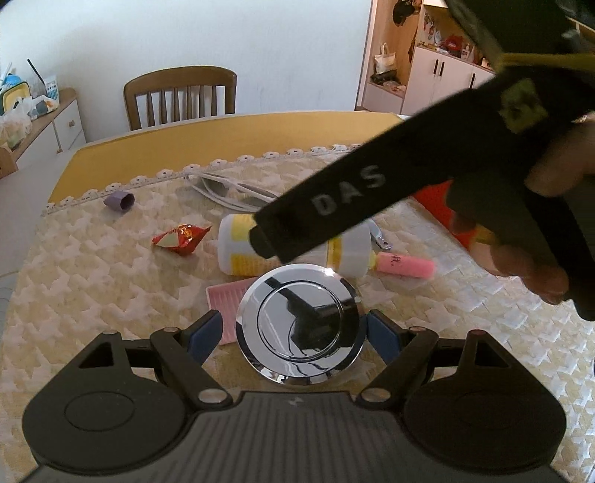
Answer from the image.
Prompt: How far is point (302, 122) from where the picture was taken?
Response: It's 448 mm away.

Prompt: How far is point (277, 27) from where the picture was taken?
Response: It's 862 mm away.

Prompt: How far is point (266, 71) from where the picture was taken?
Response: It's 992 mm away.

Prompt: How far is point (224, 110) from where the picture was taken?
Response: It's 880 mm away.

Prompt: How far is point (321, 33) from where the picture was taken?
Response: It's 940 mm away.

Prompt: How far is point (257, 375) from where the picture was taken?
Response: It's 155 mm away.

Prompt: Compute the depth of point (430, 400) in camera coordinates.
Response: The depth is 53 mm.

